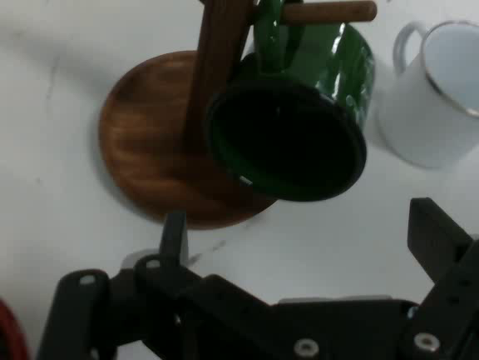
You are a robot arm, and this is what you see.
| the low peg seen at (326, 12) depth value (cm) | 23.8 |
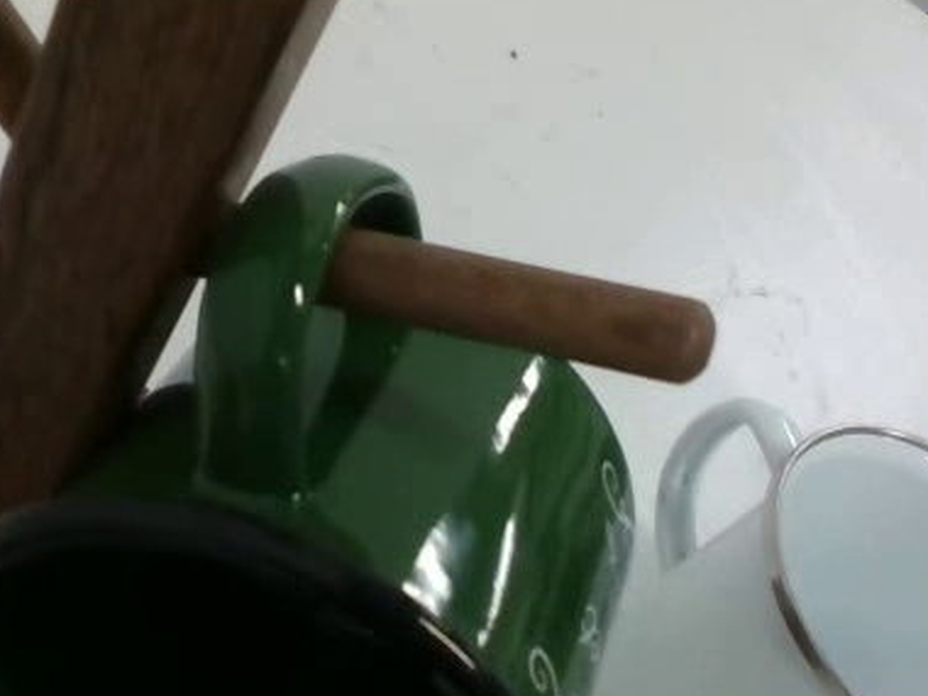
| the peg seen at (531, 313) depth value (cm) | 16.3 |
